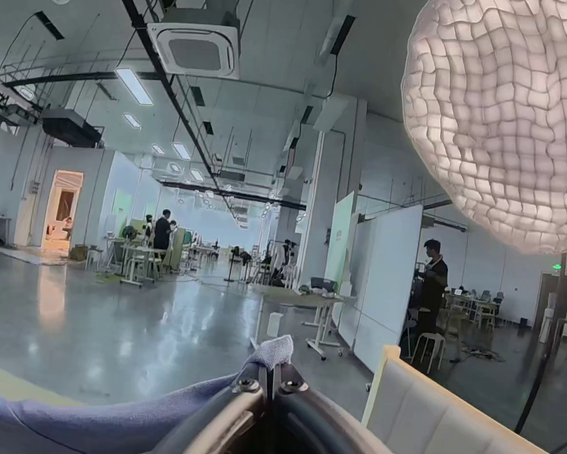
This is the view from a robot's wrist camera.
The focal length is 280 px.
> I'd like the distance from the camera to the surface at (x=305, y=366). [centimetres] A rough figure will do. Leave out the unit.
267
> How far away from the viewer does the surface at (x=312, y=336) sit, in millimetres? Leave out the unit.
3792
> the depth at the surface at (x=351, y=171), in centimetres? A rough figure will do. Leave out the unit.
599
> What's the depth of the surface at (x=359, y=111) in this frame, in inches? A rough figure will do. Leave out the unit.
242
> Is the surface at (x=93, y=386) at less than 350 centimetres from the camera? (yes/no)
Yes
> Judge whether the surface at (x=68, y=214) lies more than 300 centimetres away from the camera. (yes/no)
Yes
